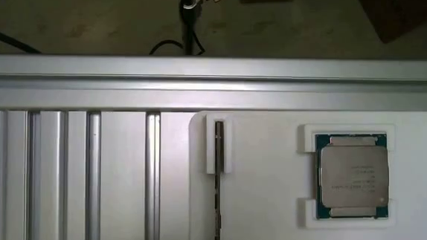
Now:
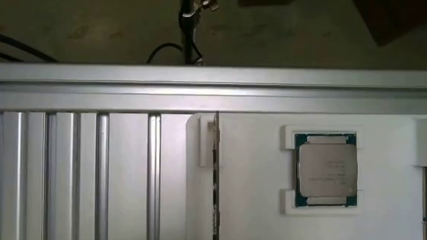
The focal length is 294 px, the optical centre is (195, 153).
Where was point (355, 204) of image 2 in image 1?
[386, 216]
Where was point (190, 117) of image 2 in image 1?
[194, 115]
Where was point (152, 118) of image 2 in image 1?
[151, 117]
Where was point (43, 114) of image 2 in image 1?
[25, 112]
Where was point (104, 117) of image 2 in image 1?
[96, 116]
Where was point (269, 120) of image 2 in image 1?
[285, 118]
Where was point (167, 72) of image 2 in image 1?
[167, 64]
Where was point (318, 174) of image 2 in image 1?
[344, 181]
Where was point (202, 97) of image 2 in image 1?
[208, 93]
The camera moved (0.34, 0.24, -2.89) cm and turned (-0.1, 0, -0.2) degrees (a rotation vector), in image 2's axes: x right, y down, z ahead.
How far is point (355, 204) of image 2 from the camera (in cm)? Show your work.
Same point in image 1: (386, 216)
Lens distortion: small
With the camera's turn undone = (386, 216) rotated by (0.1, 0, 0.2) degrees = (386, 216)
Shift in x = 386 - 355 = 31 px
Pixels from centre = 386 - 195 = 191 px
Depth = (focal length * move right - pixels from centre * move ahead) / shift = (294 * 0.34 - 191 * (-2.89)) / 31 = (99.96 - (-551.99)) / 31 = 651.95 / 31 = 21.0 cm
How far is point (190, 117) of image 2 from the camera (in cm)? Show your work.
Same point in image 1: (194, 115)
Lens distortion: small
With the camera's turn undone = (194, 115) rotated by (0.1, 0, 0.2) degrees = (194, 114)
Shift in x = 194 - 190 = 4 px, too small to triangulate
Depth by eye ~ 21.6 cm
